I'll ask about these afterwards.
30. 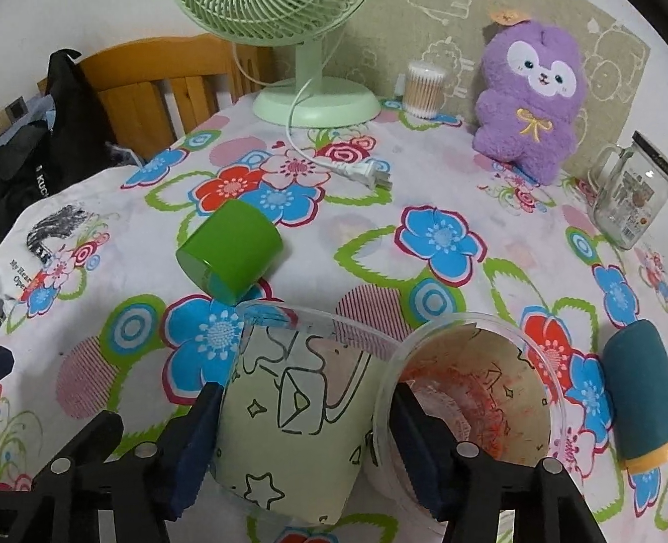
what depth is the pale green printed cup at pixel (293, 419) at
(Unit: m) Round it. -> The camera is 0.09 metres from the pale green printed cup at pixel (293, 419).
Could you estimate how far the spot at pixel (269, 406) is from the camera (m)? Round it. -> Roughly 0.09 metres.
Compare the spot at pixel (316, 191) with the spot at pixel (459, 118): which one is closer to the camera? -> The spot at pixel (316, 191), I think.
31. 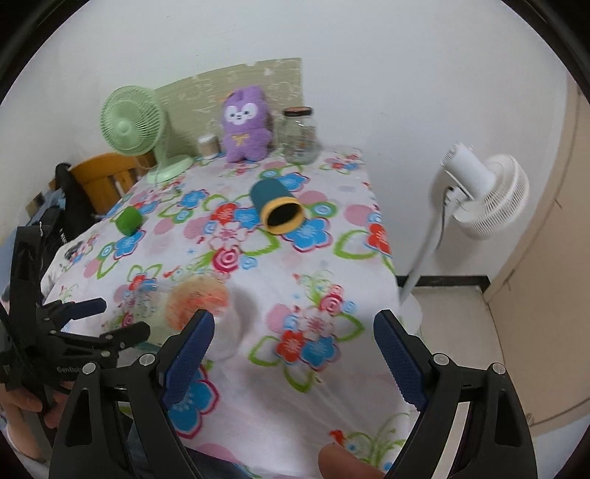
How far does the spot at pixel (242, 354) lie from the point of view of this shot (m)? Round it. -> Close to 0.23 metres.
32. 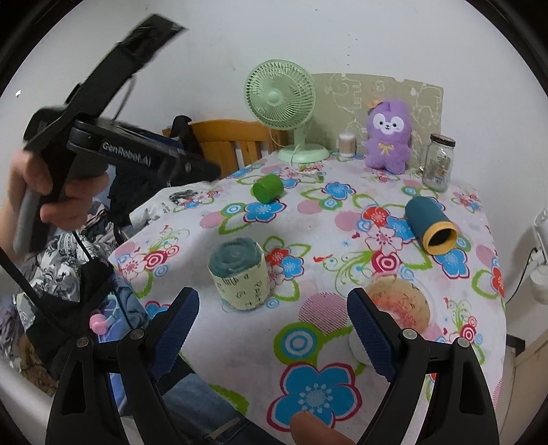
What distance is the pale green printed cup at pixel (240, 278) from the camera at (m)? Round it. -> The depth is 0.21 metres.
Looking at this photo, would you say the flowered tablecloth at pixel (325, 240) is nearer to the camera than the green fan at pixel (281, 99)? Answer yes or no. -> yes
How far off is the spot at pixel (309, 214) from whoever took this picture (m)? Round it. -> The camera is 0.40 metres from the spot at pixel (309, 214).
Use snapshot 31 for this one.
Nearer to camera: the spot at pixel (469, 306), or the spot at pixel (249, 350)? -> Should be the spot at pixel (249, 350).
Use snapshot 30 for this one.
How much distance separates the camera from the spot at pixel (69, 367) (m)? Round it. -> The depth is 0.15 metres.
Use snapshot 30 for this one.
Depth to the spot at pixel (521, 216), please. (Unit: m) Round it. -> Estimated at 0.27 metres.
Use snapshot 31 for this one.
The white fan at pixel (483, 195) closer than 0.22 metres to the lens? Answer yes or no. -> no
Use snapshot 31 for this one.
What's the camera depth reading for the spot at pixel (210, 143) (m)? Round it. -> I'd estimate 0.62 metres.
